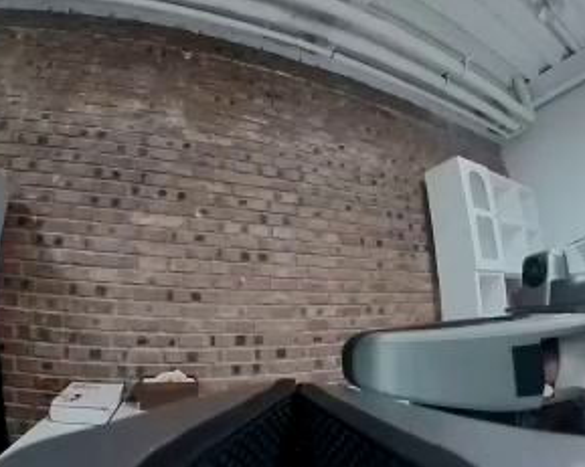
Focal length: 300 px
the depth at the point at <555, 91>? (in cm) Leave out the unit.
207
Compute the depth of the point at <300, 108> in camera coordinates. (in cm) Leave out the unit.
169
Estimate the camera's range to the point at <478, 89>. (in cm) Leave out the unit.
210
